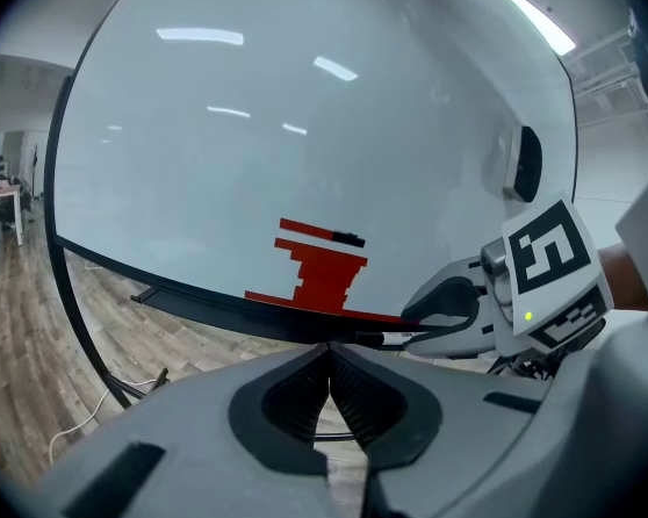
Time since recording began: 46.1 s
Pick the farther one: the surface at (415, 287) or the surface at (243, 325).

surface at (415, 287)

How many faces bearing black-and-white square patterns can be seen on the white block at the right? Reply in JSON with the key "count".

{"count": 2}

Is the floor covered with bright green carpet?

No, it isn't.

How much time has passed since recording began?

46.1 s

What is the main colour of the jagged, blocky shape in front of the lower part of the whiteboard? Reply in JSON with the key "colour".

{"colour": "red"}

